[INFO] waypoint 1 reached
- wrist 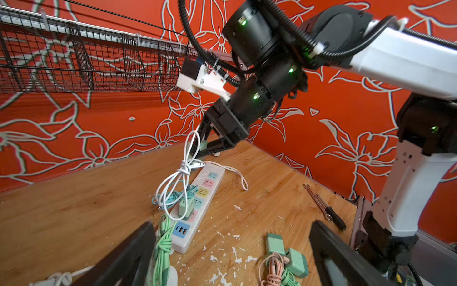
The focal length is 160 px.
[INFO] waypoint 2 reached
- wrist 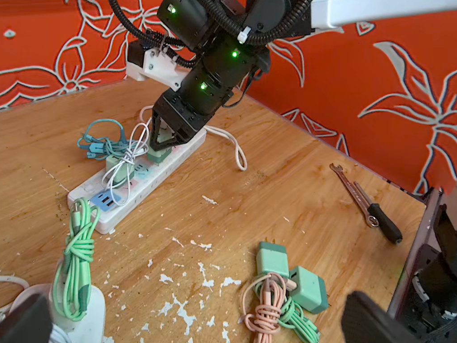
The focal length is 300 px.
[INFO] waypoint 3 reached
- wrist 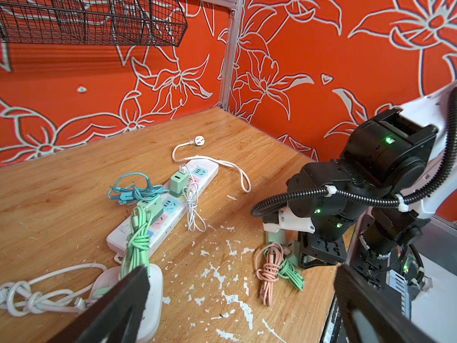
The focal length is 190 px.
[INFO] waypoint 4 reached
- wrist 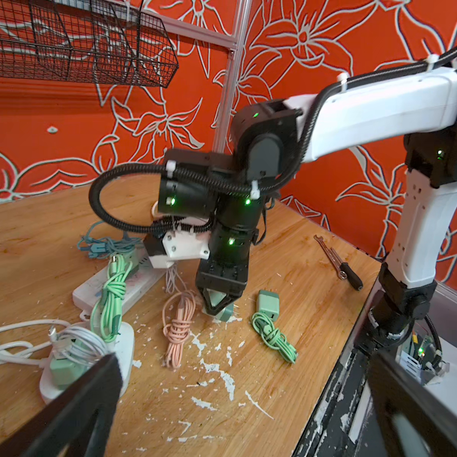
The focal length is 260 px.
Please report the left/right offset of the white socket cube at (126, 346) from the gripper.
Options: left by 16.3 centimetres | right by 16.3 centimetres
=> left by 16.3 centimetres
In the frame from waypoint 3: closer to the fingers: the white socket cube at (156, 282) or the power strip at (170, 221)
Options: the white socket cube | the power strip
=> the white socket cube
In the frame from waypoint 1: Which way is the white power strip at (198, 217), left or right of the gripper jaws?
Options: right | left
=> left
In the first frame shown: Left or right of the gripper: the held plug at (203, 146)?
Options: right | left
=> left
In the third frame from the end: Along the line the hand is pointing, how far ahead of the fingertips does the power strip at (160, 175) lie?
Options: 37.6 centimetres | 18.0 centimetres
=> 37.6 centimetres
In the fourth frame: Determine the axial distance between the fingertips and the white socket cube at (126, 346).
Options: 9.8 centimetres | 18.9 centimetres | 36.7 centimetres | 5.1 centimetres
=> 18.9 centimetres
